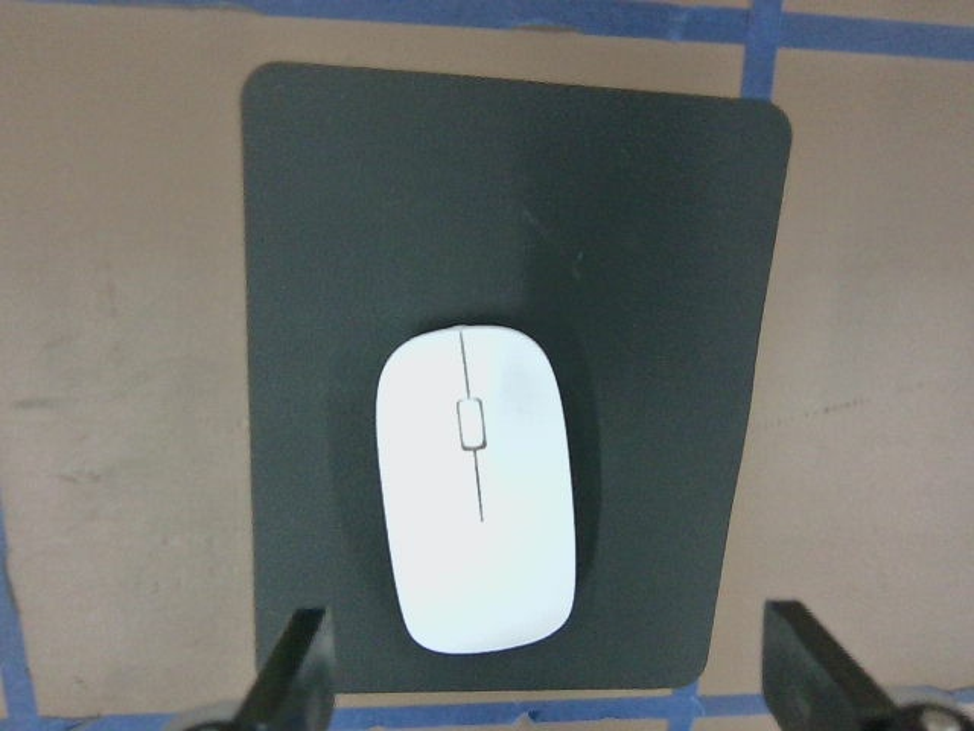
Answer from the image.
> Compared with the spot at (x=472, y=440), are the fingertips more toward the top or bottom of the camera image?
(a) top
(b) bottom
b
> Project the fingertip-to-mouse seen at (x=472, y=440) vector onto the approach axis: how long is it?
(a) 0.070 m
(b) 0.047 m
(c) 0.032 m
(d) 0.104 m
a
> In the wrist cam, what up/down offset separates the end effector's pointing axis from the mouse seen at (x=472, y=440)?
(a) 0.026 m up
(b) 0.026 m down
a
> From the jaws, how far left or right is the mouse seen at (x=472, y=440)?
0.018 m left
